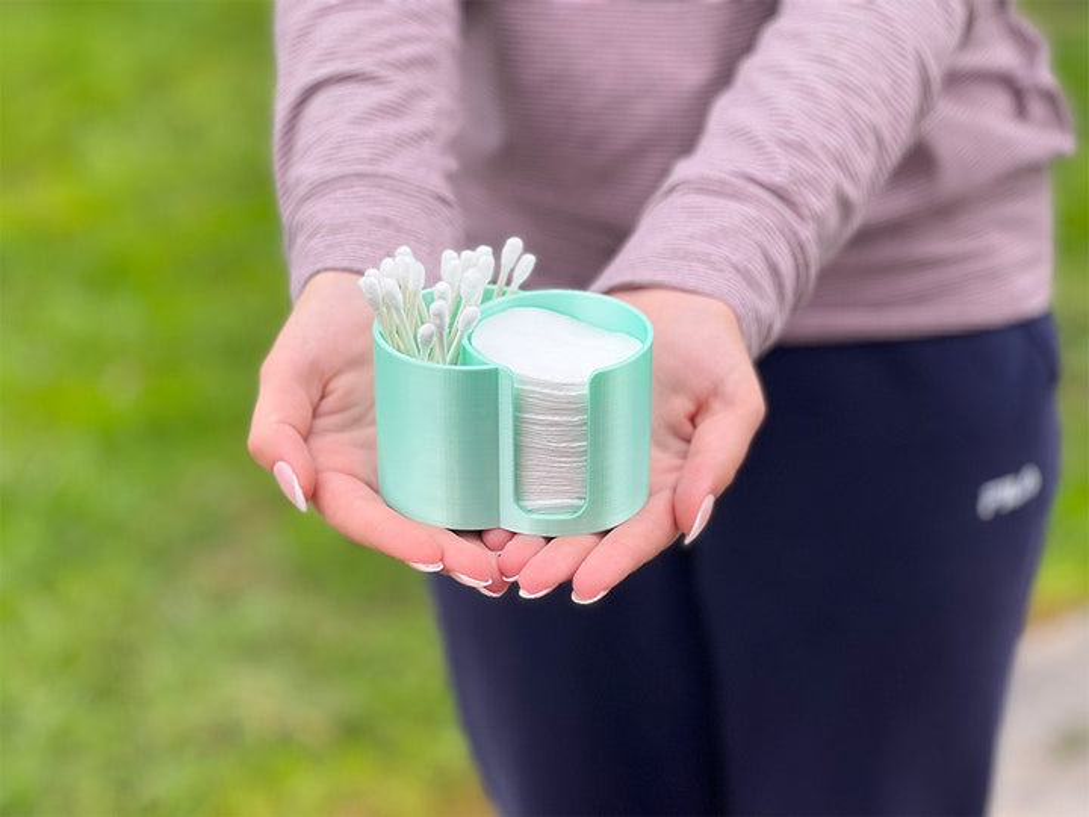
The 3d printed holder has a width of 95 mm.
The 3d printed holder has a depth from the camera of 837 mm.
